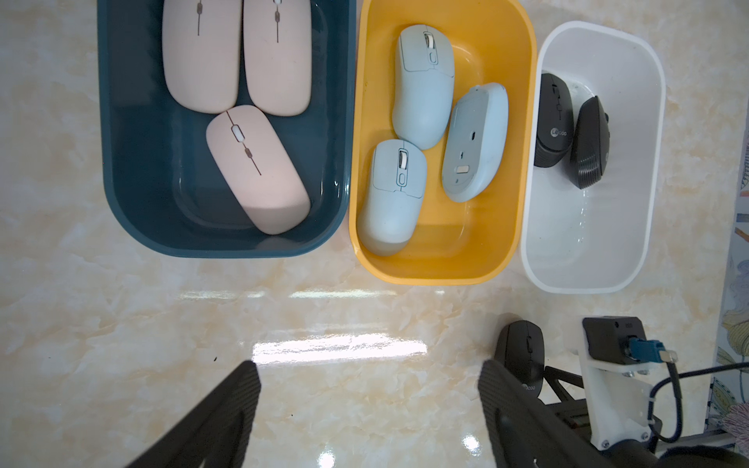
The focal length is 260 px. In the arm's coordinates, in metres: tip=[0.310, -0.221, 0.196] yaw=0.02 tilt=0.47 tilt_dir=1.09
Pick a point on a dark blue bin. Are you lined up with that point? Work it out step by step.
Dark blue bin: pixel (173, 202)
Where the gripper would land: (330, 270)
Error right in the image ≈ -0.137 m
Error up in the image ≈ 0.067 m
Image right, in the arm's axes = (cos(yaw), sin(yaw)) = (cos(0.02), sin(0.02)) = (1.000, 0.020)
Image up, in the arm's axes = (-sin(yaw), cos(yaw)) = (-0.020, 1.000)
Move = error right × image right + error up × image up = -0.137 × (1.000, 0.020) + 0.067 × (-0.020, 1.000) = (-0.138, 0.064) m
Goal = tip + move = (0.310, -0.221) + (-0.138, 0.064) = (0.172, -0.157) m
Distance to move = √((-0.138)² + 0.064²) = 0.152 m
Lined up (within 0.02 m)? 0.152 ≥ 0.02, so no
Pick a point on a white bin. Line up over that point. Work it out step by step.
White bin: pixel (586, 229)
Where the gripper would land: (330, 270)
Error right in the image ≈ 0.327 m
Error up in the image ≈ 0.033 m
Image right, in the arm's axes = (cos(yaw), sin(yaw)) = (cos(0.02), sin(0.02)) = (1.000, 0.020)
Image up, in the arm's axes = (-sin(yaw), cos(yaw)) = (-0.020, 1.000)
Move = error right × image right + error up × image up = 0.327 × (1.000, 0.020) + 0.033 × (-0.020, 1.000) = (0.326, 0.040) m
Goal = tip + move = (0.310, -0.221) + (0.326, 0.040) = (0.636, -0.181) m
Distance to move = √(0.326² + 0.040²) = 0.328 m
Already lined up (within 0.02 m)? 0.328 ≥ 0.02, so no
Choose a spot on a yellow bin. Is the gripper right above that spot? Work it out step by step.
Yellow bin: pixel (461, 246)
Where the gripper would land: (330, 270)
Error right in the image ≈ 0.147 m
Error up in the image ≈ 0.020 m
Image right, in the arm's axes = (cos(yaw), sin(yaw)) = (cos(0.02), sin(0.02)) = (1.000, 0.020)
Image up, in the arm's axes = (-sin(yaw), cos(yaw)) = (-0.020, 1.000)
Move = error right × image right + error up × image up = 0.147 × (1.000, 0.020) + 0.020 × (-0.020, 1.000) = (0.147, 0.023) m
Goal = tip + move = (0.310, -0.221) + (0.147, 0.023) = (0.457, -0.198) m
Distance to move = √(0.147² + 0.023²) = 0.149 m
Lined up (within 0.02 m)? 0.149 ≥ 0.02, so no
